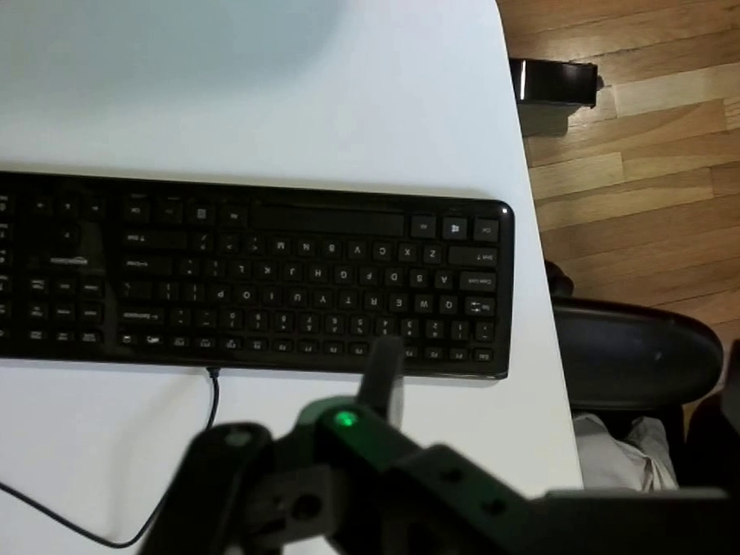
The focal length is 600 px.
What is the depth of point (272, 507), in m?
0.11
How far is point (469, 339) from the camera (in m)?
0.46
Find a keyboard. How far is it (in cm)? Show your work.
Position in the image: (84, 268)
Edge pixels: (210, 364), (217, 184)
Apparent span = √((217 − 210)² + (364 − 184)²) = 180 px
Actual span ≈ 13.7 cm
Distance = focal length × actual span / apparent span = 600 × 13.7 / 180 = 45.7 cm
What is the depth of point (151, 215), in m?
0.45
